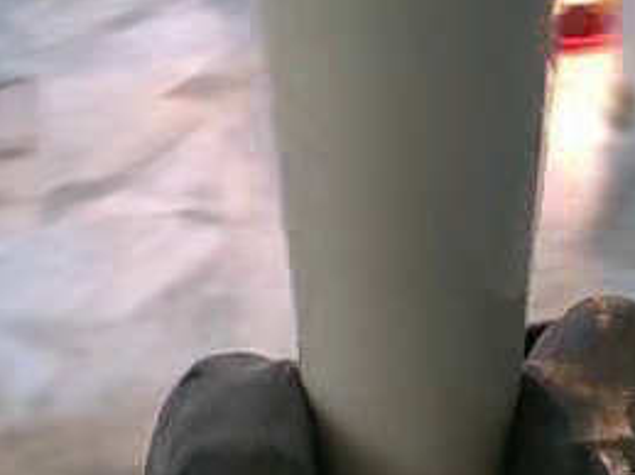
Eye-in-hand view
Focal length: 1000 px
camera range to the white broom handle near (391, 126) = 2.8 inches
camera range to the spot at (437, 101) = 2.8 inches
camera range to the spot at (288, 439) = 3.0 inches
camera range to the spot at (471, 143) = 2.9 inches
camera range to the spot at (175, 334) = 52.5 inches
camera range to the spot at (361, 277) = 3.1 inches
